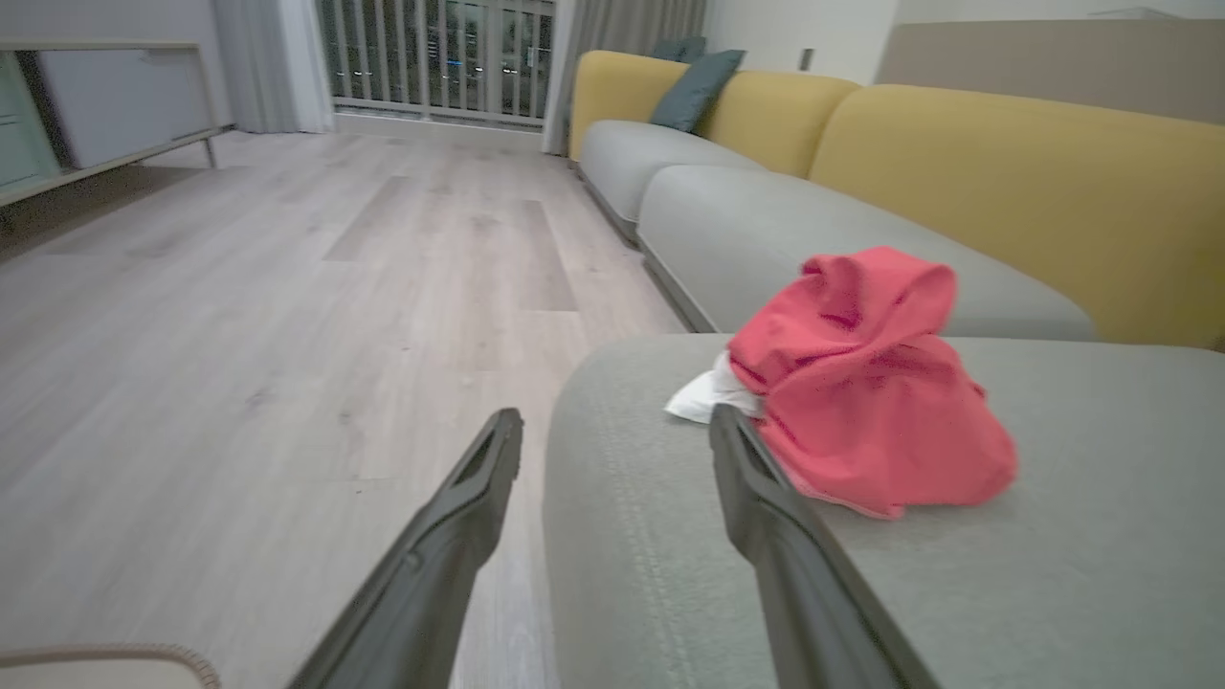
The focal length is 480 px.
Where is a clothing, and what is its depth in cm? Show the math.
Location: (886, 438)
Edge pixels: (820, 256), (906, 504)
Apparent size = sqrt((906 - 820)^2 + (504 - 256)^2) = 262 px
True size ≈ 16.1 cm
Depth = focal length * true size / apparent size = 480 * 16.1 / 262 = 29.5 cm
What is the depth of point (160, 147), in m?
1.75
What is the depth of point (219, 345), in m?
1.00
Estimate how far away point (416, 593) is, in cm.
6.9
